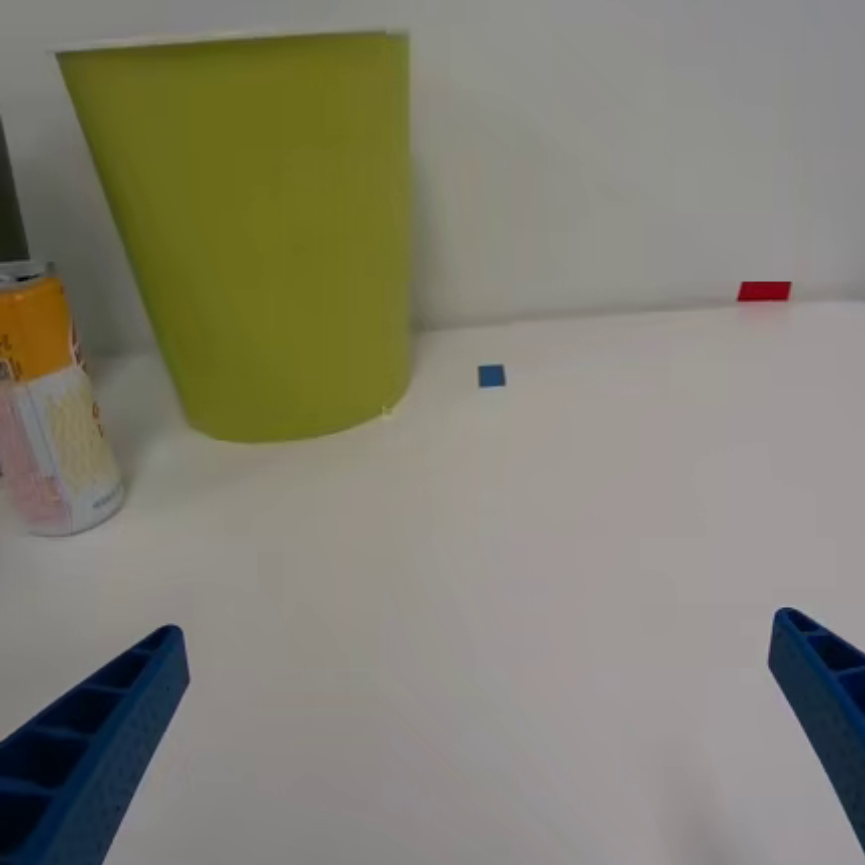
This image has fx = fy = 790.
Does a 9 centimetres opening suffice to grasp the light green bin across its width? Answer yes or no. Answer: no
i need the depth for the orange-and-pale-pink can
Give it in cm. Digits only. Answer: 38.2
